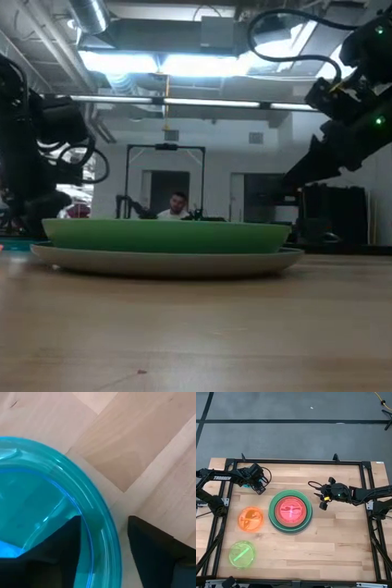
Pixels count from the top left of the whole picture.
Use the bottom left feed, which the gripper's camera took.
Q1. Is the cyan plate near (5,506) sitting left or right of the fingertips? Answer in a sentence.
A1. Relative to the end effector, the cyan plate near (5,506) falls on the left.

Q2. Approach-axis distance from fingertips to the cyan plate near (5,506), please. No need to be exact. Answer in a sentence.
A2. The gripper's remaining advance to be level with the cyan plate near (5,506) is 2cm.

